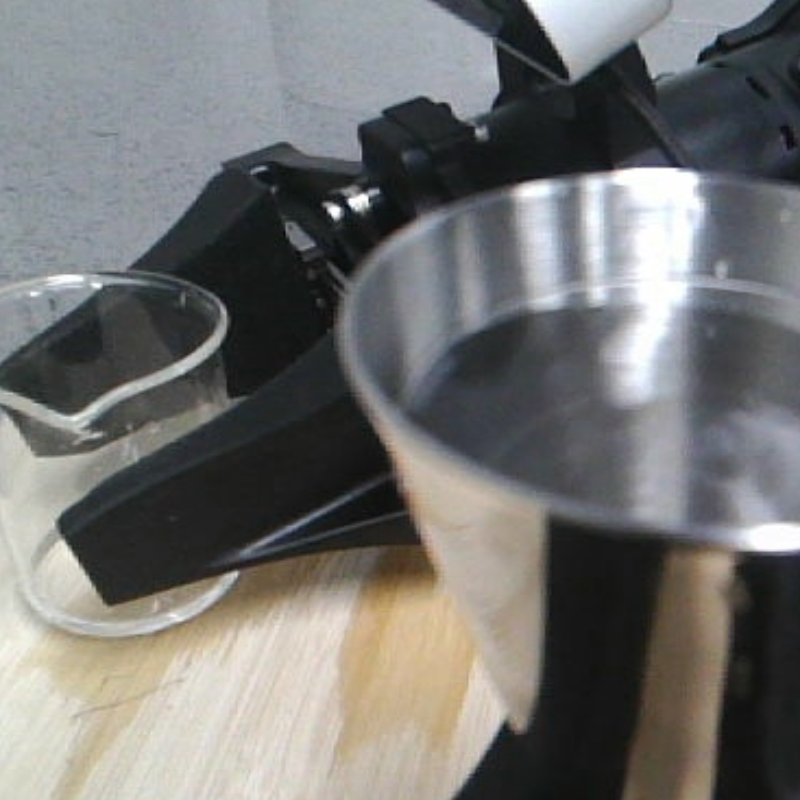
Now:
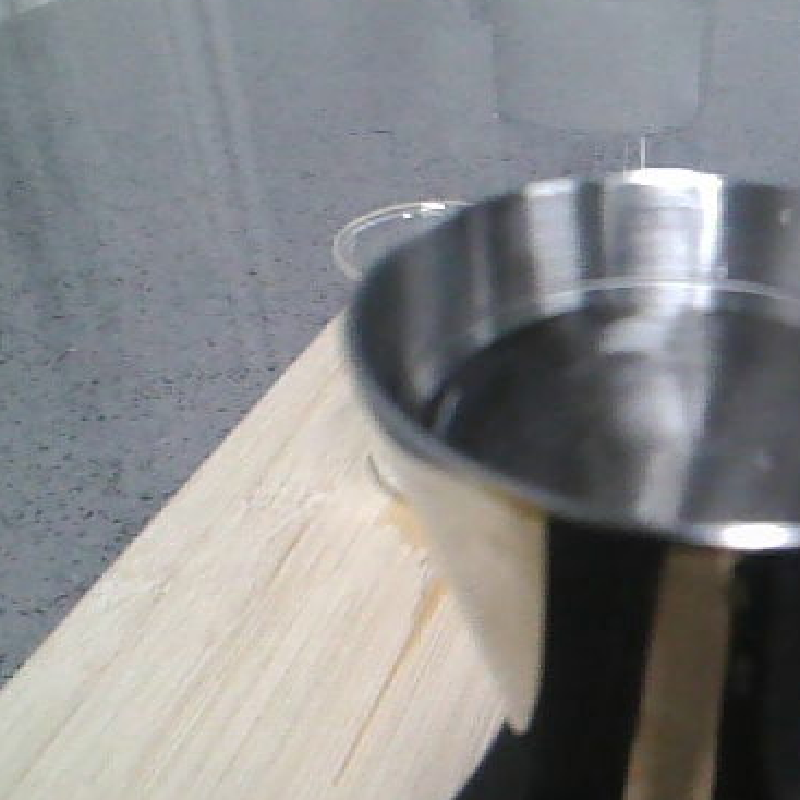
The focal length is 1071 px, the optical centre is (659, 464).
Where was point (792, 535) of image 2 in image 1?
moved
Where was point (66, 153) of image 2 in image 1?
out of view
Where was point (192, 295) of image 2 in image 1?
out of view
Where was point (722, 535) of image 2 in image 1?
moved
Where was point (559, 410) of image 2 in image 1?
moved
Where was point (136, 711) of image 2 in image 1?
out of view
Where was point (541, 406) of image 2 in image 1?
moved
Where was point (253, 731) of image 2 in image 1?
out of view
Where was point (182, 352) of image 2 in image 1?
out of view
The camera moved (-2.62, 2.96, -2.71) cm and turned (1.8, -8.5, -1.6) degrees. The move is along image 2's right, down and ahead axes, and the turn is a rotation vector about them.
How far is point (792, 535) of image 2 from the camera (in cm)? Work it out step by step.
Match in image 1: it moved, so can't triangulate
Depth by eye ≈ 5.3 cm
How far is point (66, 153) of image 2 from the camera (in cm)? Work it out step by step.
Match in image 1: out of view, so can't triangulate
Depth by eye ≈ 47.7 cm
